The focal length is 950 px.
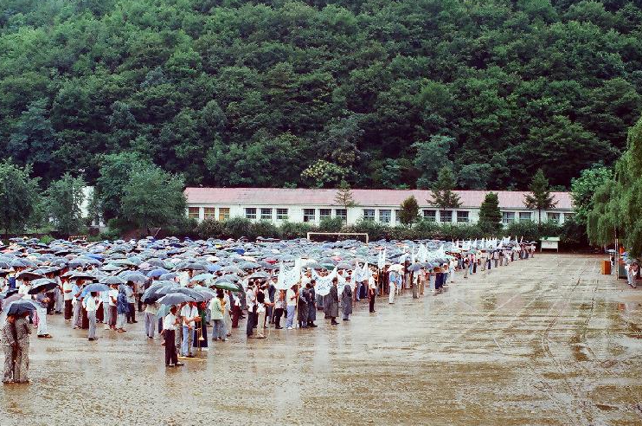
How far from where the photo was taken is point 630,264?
4165 cm

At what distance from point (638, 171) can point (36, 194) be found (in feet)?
170

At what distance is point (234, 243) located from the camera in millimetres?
54368

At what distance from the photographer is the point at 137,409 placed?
48.0ft

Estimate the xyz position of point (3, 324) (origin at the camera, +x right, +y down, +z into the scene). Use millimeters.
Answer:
(-5580, 1957, 16795)

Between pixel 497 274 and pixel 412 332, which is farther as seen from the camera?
pixel 497 274

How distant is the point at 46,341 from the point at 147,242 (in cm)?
2982

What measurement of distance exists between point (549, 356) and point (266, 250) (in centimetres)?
2385

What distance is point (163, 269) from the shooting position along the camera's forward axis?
28439 mm

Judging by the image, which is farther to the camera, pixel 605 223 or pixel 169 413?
pixel 605 223

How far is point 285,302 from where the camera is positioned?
25.5 metres

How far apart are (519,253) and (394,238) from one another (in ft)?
34.5

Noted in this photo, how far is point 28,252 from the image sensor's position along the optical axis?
1504 inches

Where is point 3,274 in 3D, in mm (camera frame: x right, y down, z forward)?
(-9218, 1794, 27671)

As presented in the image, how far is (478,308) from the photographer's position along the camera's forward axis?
31.1m

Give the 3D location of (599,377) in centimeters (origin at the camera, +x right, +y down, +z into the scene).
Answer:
(509, 302, 1727)

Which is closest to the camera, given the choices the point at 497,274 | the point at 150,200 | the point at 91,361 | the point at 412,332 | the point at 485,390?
the point at 485,390

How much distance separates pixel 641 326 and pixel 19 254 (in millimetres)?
21943

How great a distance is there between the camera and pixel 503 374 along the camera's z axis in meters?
17.7

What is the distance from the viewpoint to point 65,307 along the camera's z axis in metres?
27.6

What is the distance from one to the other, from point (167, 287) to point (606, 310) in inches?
611

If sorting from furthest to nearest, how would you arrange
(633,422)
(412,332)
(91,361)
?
1. (412,332)
2. (91,361)
3. (633,422)

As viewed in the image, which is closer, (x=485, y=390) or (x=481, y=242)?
(x=485, y=390)
